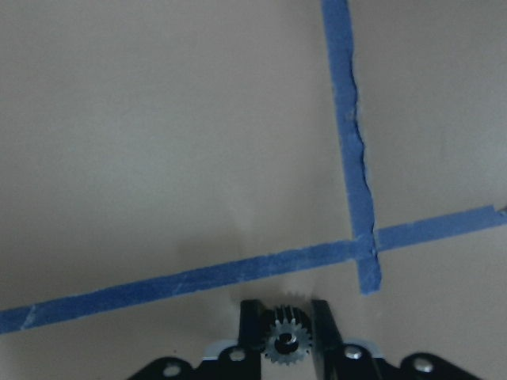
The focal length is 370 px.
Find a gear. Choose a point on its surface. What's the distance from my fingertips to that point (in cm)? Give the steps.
Where the fingertips would meet: pixel (284, 323), depth ≈ 16.0 cm
Gear: pixel (287, 342), depth ≈ 15.1 cm
Ahead = object depth − fingertip depth = 15.1 − 16.0 = -0.9 cm
Right of the fingertips ≈ 0.1 cm
Down from the fingertips ≈ 0.5 cm
Total distance = √(ahead² + right² + down²) = √((-0.9)² + 0.1² + 0.5²) = 1.0 cm
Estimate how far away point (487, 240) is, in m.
0.15
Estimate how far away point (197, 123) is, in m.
0.14
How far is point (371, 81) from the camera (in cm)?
13.7
